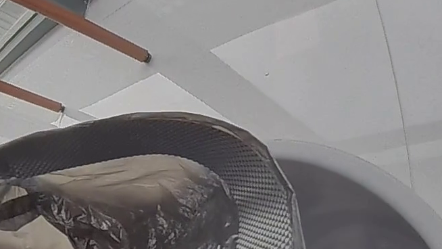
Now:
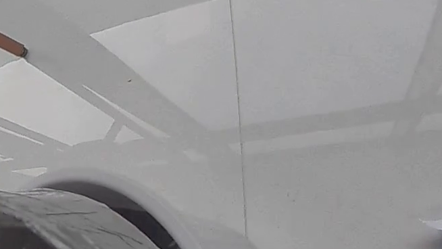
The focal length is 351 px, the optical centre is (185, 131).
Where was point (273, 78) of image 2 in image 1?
[435, 55]
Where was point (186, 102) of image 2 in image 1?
[338, 91]
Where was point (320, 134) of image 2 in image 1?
out of view
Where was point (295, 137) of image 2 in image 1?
out of view
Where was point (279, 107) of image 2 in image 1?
out of view
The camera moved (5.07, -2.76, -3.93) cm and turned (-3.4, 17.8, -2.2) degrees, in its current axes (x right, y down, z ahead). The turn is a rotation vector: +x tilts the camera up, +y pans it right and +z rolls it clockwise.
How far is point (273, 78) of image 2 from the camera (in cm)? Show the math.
Same point in image 1: (435, 55)
Lens distortion: too large to triangulate
Depth ≈ 41.5 cm
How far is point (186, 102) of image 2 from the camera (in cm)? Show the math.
Same point in image 1: (338, 91)
Lens distortion: too large to triangulate
Depth ≈ 45.3 cm
